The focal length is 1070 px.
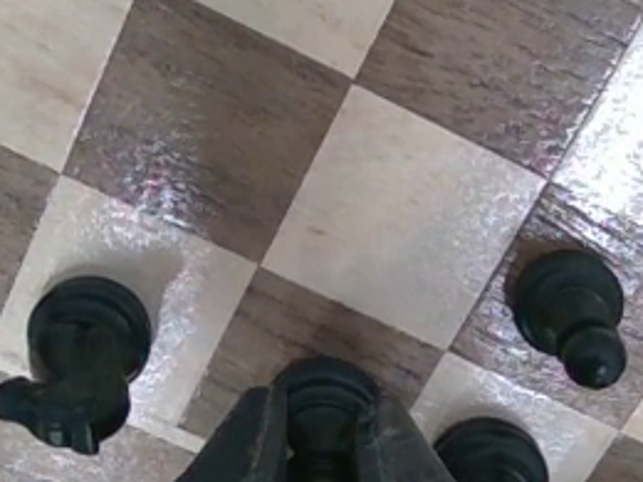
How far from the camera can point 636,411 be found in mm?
162

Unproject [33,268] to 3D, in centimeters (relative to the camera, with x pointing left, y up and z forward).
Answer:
(4.2, -0.4, 15.5)

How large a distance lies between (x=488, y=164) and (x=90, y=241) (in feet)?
0.188

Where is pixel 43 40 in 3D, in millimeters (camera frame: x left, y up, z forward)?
(37, 26, 144)

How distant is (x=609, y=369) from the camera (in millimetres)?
134

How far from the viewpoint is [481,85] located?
145 millimetres

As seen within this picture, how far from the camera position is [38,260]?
0.155m

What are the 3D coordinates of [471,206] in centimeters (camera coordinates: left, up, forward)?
(-2.1, 0.5, 15.1)

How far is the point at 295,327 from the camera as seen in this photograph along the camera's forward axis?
158 millimetres

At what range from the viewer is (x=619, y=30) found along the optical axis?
142 mm

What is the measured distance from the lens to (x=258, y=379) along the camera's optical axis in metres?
0.161

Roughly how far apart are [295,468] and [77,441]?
0.094 ft

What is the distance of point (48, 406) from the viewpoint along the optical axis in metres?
0.132

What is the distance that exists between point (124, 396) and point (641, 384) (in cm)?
7.7

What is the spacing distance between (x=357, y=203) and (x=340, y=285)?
13mm

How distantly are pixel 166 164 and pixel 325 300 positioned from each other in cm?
3.0

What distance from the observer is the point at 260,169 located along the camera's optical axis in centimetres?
15.0
